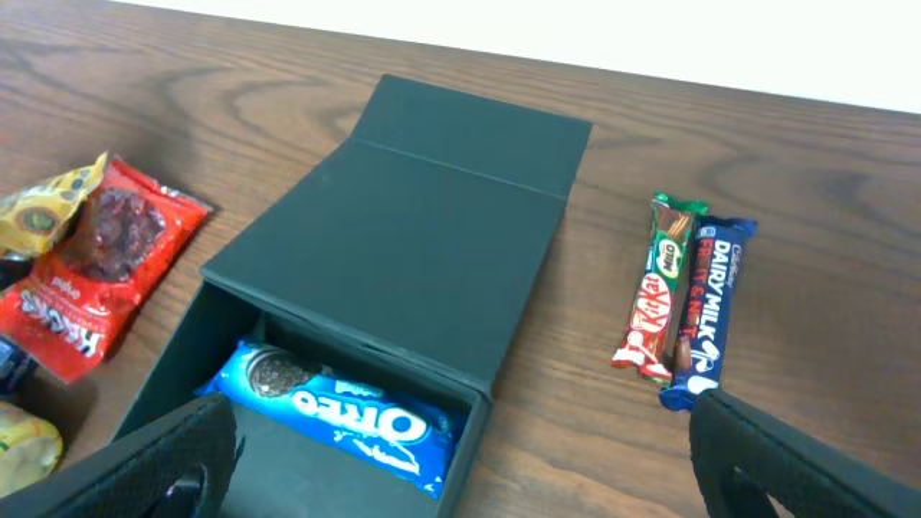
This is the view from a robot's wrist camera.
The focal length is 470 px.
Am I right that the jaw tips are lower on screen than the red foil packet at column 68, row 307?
yes
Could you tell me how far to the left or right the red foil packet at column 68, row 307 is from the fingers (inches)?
left by 12.2 inches
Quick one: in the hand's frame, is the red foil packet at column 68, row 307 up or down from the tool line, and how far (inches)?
down by 4.6 inches
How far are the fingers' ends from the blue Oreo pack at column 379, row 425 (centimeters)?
21.5 centimeters
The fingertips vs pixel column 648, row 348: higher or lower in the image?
lower
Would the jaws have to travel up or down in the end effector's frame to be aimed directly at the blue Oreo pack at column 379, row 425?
down
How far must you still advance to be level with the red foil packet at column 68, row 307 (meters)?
0.242 meters
